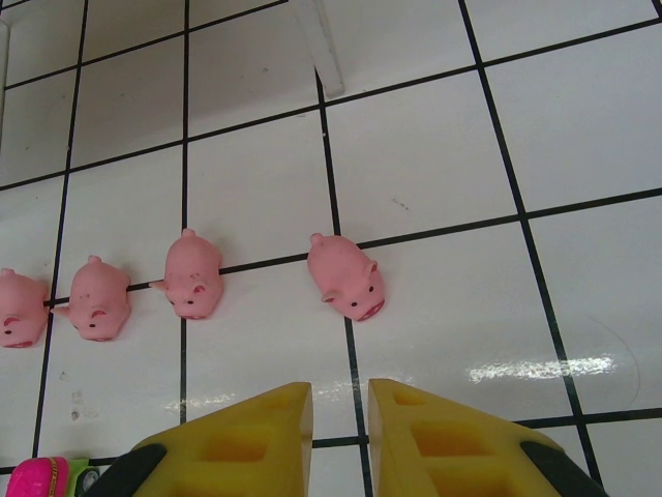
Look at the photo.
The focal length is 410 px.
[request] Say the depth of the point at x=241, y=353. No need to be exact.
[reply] About 0.23m
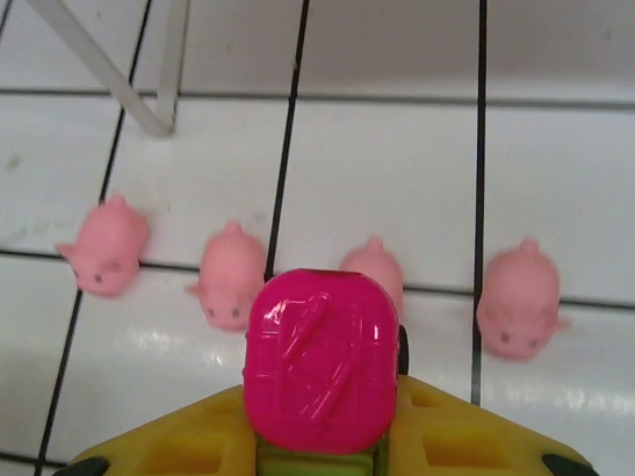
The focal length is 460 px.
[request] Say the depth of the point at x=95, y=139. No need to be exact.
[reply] About 0.26m
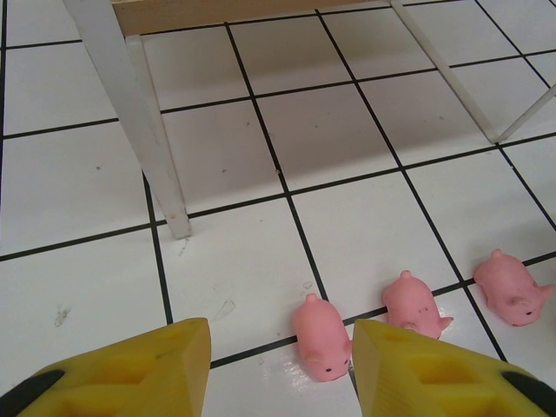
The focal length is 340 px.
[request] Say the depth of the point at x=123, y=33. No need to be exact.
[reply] About 0.11m
